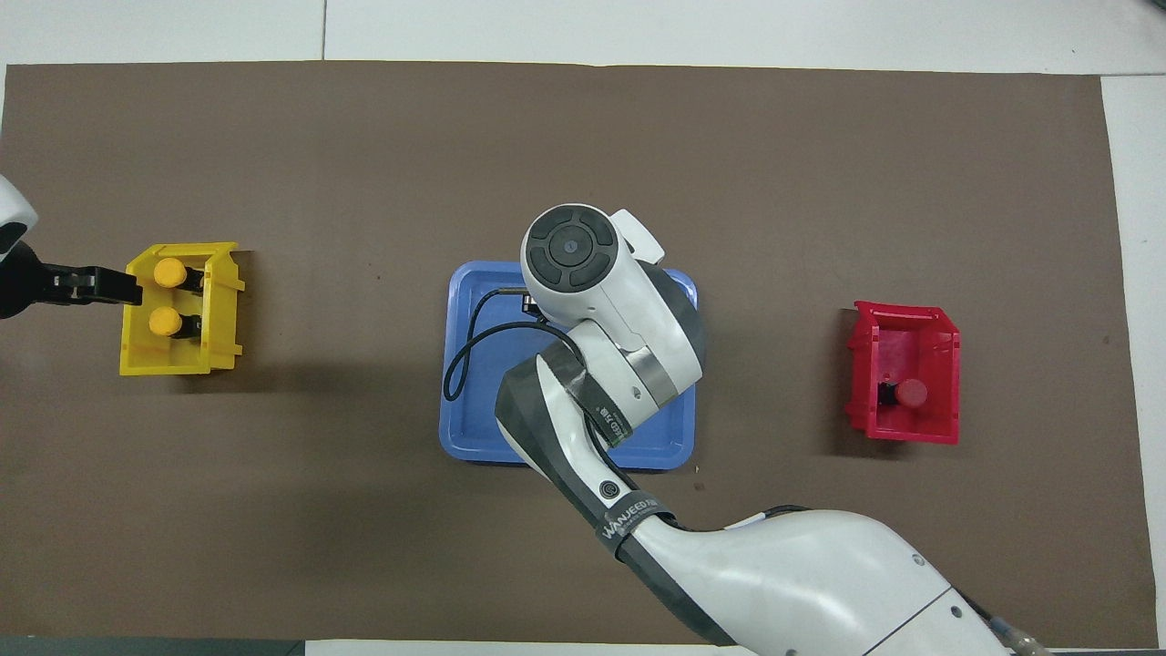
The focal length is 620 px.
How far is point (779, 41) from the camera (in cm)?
90.9
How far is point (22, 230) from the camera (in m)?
0.487
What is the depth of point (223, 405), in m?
0.843
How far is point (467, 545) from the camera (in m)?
0.819
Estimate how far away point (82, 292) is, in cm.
60.7
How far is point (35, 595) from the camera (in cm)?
81.4
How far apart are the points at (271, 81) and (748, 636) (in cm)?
92.7
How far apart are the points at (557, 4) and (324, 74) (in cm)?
35.2
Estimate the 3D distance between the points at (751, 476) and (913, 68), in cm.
62.9
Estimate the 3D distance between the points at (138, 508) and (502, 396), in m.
0.663
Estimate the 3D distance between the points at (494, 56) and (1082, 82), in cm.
84.7
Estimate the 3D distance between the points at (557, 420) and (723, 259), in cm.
49.5
